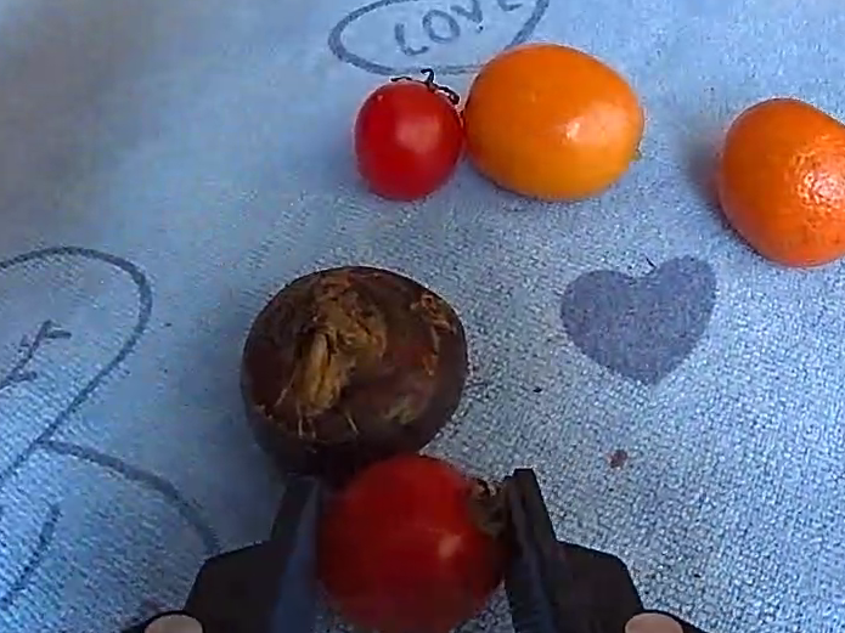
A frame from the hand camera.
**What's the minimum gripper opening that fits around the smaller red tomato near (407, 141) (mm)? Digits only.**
27

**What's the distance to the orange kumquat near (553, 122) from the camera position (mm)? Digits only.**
156

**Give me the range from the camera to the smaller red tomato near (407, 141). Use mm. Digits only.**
164

